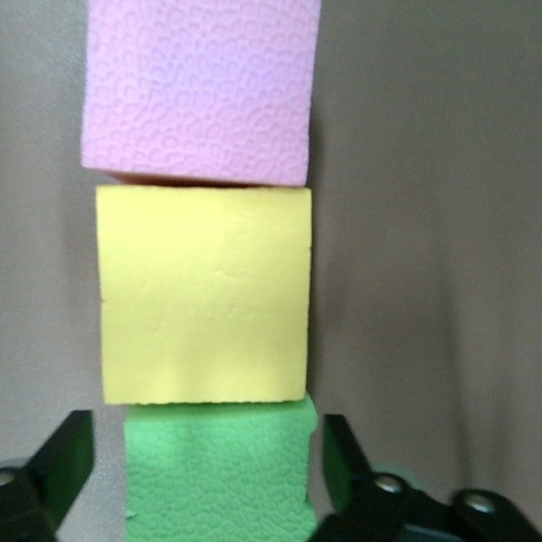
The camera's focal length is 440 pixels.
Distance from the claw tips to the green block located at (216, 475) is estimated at 4 centimetres.
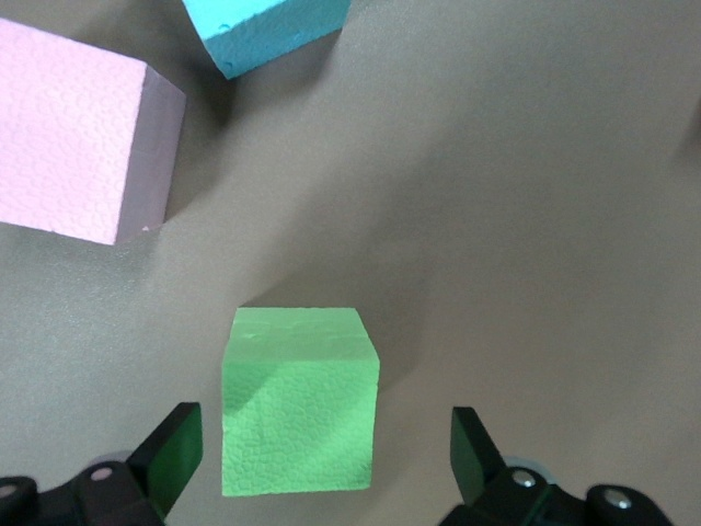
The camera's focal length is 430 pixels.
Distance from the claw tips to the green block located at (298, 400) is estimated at 2 centimetres.
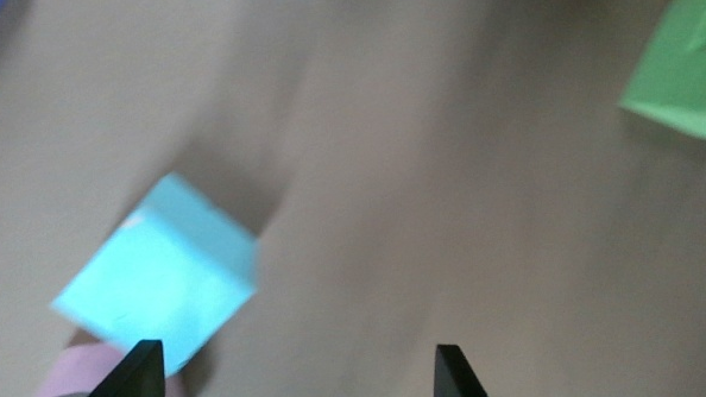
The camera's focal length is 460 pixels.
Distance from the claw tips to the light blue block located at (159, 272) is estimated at 8 centimetres.
